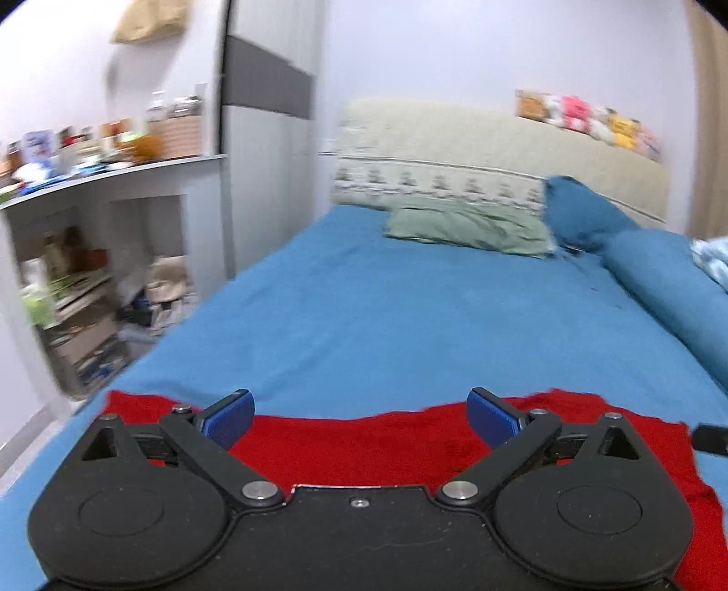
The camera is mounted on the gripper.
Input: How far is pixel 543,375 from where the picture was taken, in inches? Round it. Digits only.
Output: 20
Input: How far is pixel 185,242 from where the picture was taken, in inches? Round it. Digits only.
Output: 30
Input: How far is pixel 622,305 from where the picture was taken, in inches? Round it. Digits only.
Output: 31
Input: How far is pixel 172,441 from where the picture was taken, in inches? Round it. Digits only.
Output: 3
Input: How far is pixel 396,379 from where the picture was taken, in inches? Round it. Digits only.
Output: 19
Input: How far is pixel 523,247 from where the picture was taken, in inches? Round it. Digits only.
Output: 42
